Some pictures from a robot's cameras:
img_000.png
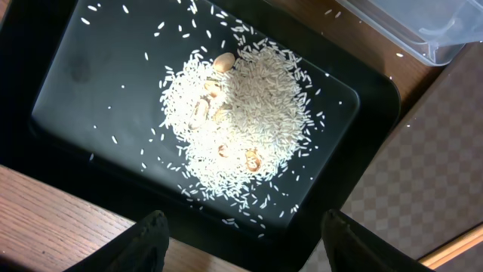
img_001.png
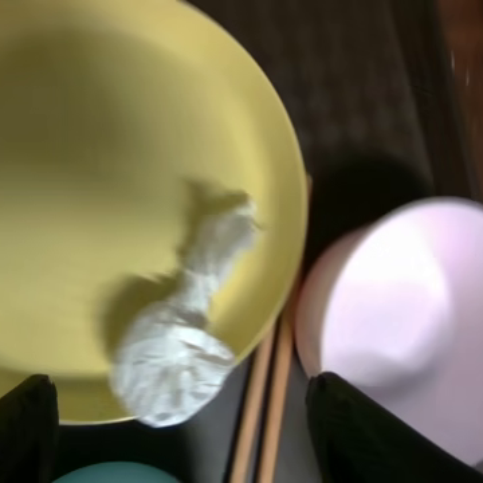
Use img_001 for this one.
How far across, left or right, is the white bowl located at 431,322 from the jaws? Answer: 5.5 in right
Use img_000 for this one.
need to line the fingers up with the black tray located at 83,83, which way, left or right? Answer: left
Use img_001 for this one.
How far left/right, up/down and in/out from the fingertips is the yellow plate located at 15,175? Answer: 2.8 in left, 0.6 in up and 4.5 in forward
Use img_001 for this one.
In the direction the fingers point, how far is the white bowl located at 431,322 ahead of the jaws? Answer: 4.9 in
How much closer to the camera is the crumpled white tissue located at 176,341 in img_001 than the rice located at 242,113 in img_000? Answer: 1.3 in
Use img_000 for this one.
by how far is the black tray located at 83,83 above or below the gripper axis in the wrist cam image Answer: 0.9 in up
